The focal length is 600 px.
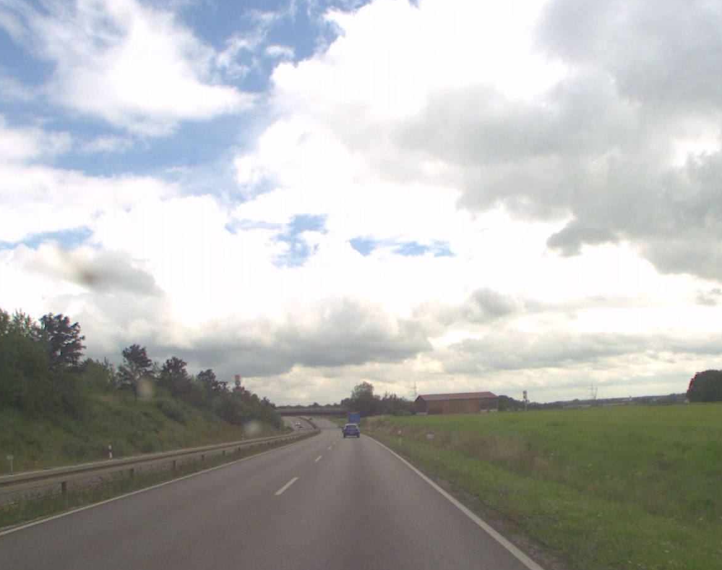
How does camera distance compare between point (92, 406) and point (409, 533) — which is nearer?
point (409, 533)

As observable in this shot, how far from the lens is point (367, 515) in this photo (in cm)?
919

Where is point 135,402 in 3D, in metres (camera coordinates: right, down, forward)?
(-28.35, 14.49, 73.49)

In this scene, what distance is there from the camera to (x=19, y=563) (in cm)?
629

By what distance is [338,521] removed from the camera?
8.67 metres

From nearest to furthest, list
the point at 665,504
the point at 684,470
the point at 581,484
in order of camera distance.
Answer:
the point at 665,504 < the point at 684,470 < the point at 581,484

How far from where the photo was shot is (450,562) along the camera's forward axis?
594cm

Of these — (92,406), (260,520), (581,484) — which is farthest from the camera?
(92,406)

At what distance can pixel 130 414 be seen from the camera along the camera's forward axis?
6525cm

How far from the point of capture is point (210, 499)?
11.8 meters

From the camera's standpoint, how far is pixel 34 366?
46.0 m

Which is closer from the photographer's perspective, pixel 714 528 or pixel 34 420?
pixel 714 528

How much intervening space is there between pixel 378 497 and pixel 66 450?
113ft

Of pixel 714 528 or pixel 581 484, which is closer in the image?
pixel 714 528

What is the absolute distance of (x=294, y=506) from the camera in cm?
1037

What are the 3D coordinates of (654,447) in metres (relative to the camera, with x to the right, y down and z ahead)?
(7.61, 4.15, 15.16)

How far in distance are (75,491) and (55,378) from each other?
42.1 m

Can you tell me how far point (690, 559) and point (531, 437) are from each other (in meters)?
19.1

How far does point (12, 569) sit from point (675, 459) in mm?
13385

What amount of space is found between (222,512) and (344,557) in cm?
437

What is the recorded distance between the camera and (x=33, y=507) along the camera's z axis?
11.2 meters

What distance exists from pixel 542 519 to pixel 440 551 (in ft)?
6.95

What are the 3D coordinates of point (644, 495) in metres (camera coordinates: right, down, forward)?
(5.74, 4.17, 11.65)
